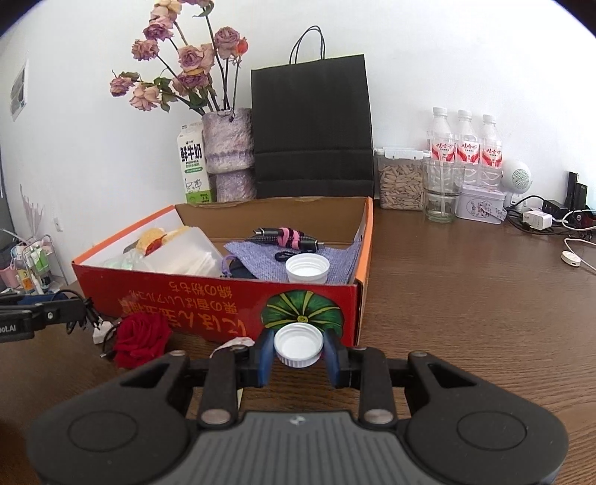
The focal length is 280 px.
what is distance of the point at (267, 90) to the camera Answer: Around 505 millimeters
Measured from the camera, is the point at (425, 77) farther than the point at (170, 312)? Yes or no? Answer: Yes
From the point at (170, 312), how far is the point at (267, 90)? Answer: Around 509 millimeters
closer to camera: the point at (418, 359) or the point at (295, 319)? Answer: The point at (418, 359)
Could you estimate how far the point at (503, 231) is from the camera? Answer: Around 416 millimeters
Work out how far the point at (269, 119) is from the camera's viewpoint. Answer: Around 532 millimeters
Between the point at (503, 231) and the point at (425, 77), how far is it? Answer: Around 385 millimeters
